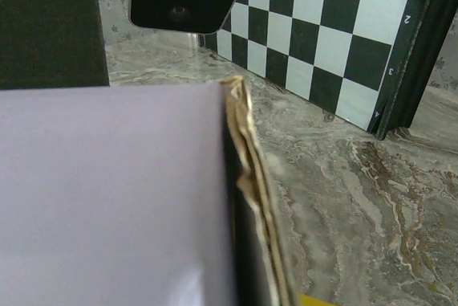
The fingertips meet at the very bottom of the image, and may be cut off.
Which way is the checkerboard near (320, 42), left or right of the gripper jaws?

right

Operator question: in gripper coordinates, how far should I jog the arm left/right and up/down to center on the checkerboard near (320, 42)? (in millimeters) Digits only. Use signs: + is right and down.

[101, -63]

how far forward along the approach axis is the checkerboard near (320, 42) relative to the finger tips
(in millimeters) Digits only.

269

